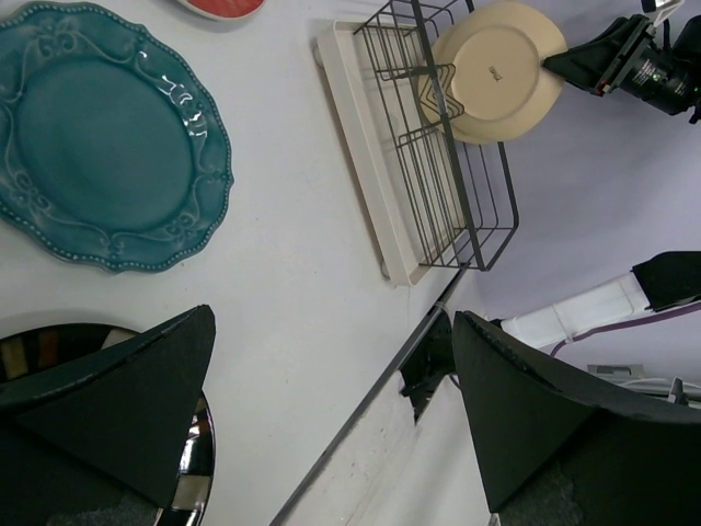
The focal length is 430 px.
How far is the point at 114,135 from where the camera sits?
340mm

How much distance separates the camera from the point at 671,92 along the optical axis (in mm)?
572

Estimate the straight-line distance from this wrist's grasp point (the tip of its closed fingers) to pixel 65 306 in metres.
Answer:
0.26

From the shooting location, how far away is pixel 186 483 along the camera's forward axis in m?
0.35

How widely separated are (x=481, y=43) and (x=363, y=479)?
2.139 feet

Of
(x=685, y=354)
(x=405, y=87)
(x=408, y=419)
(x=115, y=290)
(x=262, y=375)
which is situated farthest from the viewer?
(x=685, y=354)

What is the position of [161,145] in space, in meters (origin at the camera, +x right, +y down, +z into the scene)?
(-0.164, -0.105, 0.372)

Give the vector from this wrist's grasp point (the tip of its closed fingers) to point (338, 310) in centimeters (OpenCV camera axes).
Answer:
(-0.7, 4.2, 41.9)

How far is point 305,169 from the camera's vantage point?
0.54 meters

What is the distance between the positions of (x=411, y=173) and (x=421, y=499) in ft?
1.76

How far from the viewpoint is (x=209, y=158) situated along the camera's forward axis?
1.319 feet

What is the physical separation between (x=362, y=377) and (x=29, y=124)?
0.46 metres

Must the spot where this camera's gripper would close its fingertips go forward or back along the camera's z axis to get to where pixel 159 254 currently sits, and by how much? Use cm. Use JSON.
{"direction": "forward", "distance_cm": 19.9}

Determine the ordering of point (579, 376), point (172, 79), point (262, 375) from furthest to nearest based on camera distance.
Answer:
point (262, 375), point (172, 79), point (579, 376)

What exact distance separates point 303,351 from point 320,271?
0.10m

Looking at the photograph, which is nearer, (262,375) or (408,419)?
(262,375)

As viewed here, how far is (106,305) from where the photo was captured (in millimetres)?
330

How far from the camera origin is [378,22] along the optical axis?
61.7 cm

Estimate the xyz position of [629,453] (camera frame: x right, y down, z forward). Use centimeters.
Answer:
(3.7, 2.5, 5.6)

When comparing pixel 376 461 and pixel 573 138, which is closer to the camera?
pixel 376 461

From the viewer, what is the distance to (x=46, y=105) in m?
0.30

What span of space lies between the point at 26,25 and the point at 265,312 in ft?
1.00

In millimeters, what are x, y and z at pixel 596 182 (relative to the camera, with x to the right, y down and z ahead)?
(444, -150, 764)

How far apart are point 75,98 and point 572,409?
378 mm

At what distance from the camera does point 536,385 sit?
0.275 feet

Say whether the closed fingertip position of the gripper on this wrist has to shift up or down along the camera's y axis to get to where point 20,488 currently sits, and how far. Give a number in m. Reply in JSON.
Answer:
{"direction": "down", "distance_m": 0.016}
